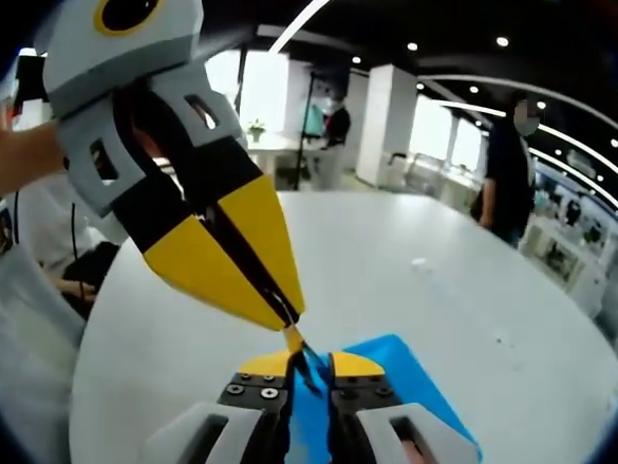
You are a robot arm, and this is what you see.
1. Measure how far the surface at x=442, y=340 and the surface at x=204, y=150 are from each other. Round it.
14 inches
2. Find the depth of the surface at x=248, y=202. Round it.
3 inches
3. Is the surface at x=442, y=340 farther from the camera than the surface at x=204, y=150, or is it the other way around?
the surface at x=442, y=340
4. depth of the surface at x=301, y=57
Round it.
118 inches
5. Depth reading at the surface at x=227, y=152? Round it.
3 inches
